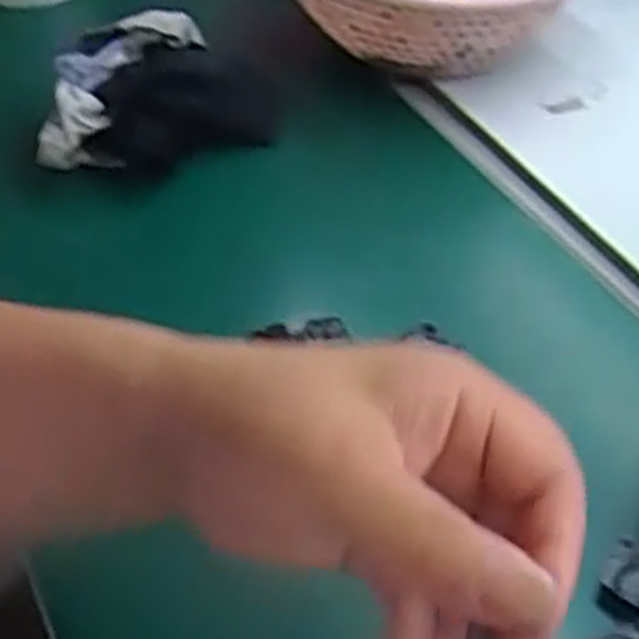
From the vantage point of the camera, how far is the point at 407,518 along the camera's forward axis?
24.6 centimetres

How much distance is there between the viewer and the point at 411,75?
0.619 metres

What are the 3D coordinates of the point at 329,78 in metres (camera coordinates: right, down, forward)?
(0.007, -0.156, 0.663)

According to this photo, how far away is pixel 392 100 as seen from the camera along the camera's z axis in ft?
2.098

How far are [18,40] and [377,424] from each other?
22.09 inches

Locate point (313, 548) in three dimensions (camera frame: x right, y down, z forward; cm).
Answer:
(-0.2, 6.4, 28.9)

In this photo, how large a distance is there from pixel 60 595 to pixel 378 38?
36.4cm

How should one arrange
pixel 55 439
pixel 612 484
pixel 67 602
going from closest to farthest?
pixel 55 439 < pixel 67 602 < pixel 612 484

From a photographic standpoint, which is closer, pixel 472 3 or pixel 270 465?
pixel 270 465

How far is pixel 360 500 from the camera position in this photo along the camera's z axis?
0.249m

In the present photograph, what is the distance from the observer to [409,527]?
245 mm

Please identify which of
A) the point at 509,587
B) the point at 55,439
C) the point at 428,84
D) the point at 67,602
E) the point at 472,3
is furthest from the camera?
the point at 428,84

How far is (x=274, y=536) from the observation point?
0.946ft

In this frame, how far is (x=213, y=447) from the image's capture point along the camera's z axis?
27.4 centimetres

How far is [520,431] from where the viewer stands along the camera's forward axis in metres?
0.275

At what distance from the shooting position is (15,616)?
0.501 m

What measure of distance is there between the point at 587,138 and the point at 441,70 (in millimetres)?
231

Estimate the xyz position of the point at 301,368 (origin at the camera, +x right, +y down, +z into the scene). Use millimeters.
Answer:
(-5, 13, 278)

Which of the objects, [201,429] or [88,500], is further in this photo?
[88,500]

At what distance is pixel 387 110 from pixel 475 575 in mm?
446

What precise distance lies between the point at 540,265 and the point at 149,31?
255 mm

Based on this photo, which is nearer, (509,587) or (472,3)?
(509,587)

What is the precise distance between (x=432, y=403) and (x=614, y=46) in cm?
49.5
